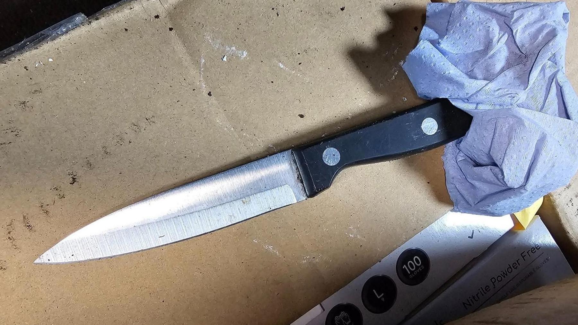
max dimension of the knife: 21.2 cm
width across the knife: 2.3 cm
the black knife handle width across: 1.8 cm
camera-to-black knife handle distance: 20.9 cm
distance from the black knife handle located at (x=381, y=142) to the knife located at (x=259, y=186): 6.0 cm
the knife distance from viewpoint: 21.2 cm
